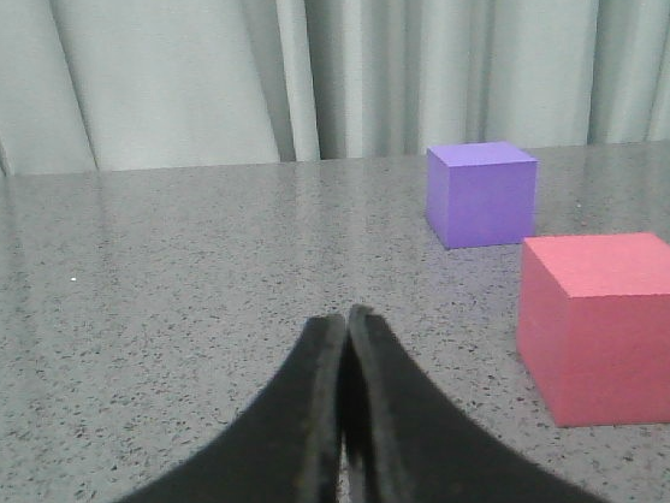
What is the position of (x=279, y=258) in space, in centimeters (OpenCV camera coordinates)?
(-3.8, 0.5, 41.1)

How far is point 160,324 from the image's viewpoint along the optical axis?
0.33 metres

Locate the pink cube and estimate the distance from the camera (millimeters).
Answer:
(614,326), 224 millimeters

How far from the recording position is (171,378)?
286 mm

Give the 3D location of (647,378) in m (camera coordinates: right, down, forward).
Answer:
(0.121, 0.049, 0.232)

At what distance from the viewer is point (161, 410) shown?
264mm

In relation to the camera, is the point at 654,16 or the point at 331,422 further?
the point at 654,16

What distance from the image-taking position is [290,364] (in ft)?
0.32

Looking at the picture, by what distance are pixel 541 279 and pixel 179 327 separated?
0.19 meters

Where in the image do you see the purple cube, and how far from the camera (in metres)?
[481, 193], 0.396 metres

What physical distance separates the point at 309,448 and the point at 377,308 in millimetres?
267

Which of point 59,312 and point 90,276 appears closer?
point 59,312

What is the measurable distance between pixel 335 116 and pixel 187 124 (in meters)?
0.16

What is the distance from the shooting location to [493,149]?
42.5cm

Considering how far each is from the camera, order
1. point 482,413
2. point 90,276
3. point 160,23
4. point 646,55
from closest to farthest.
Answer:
point 482,413 < point 90,276 < point 160,23 < point 646,55

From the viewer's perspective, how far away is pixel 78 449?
0.803 ft

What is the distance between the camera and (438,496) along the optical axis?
0.204ft

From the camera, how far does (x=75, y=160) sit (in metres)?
0.64

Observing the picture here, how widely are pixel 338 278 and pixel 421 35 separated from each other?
368mm
